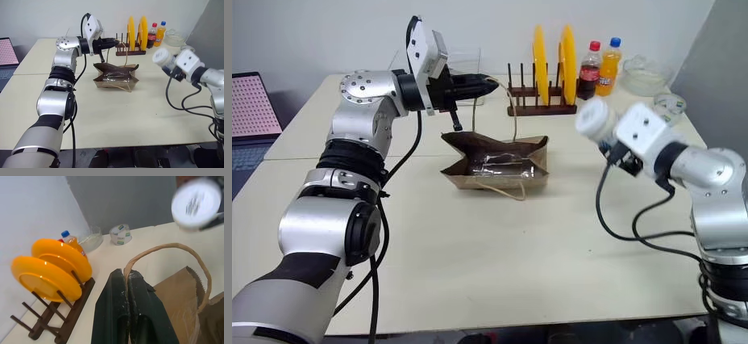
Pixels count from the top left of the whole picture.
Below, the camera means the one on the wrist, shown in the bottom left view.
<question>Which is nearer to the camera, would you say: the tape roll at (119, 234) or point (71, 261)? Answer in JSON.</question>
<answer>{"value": "point (71, 261)"}</answer>
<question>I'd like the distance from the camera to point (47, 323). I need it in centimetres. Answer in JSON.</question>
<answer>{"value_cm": 38.8}</answer>
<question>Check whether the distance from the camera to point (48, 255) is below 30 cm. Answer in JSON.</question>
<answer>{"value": false}</answer>
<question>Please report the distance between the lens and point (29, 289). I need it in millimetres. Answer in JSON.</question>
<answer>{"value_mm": 375}</answer>
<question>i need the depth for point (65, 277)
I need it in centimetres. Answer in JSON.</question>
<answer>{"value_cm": 30.5}</answer>
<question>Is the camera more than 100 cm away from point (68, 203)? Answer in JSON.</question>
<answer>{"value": false}</answer>
